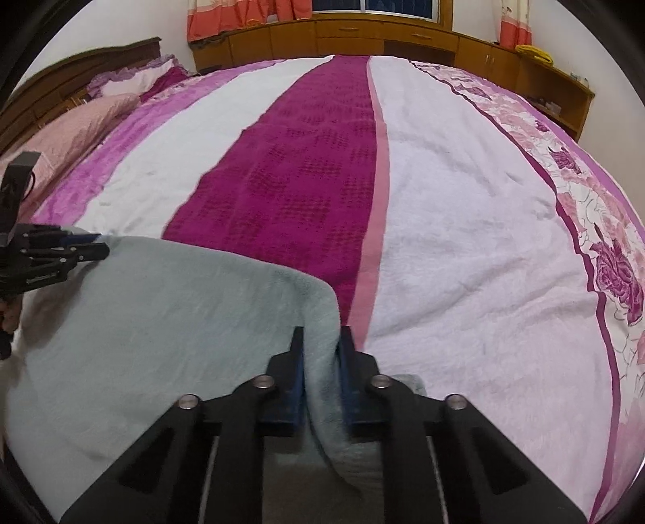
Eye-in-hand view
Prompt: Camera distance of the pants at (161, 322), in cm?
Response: 12.9 centimetres.

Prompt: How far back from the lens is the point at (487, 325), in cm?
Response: 11.5 centimetres.

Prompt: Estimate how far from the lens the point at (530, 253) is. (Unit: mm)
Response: 137 millimetres.

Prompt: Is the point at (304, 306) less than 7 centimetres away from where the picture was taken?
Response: No.

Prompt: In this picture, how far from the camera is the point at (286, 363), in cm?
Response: 9.1 centimetres.

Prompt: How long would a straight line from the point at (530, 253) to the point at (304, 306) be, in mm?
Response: 167 millimetres.

